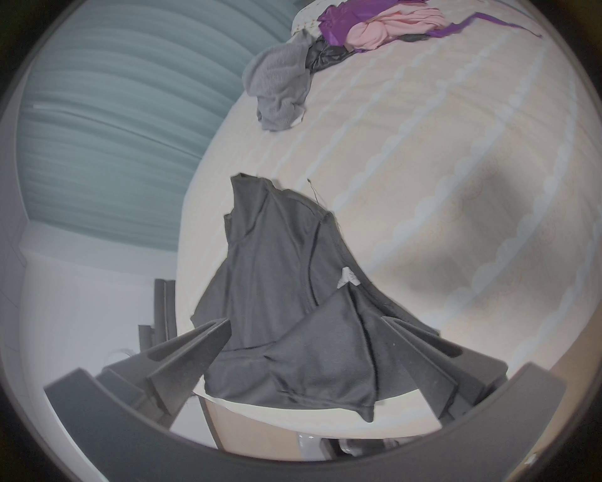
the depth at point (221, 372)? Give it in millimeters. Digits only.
296

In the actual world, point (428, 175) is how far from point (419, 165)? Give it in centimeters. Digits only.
1.4

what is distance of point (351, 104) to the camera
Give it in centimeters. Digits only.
19.5

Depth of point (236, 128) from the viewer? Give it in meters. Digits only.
0.566

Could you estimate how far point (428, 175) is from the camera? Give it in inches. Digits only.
4.9

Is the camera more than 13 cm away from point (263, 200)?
yes

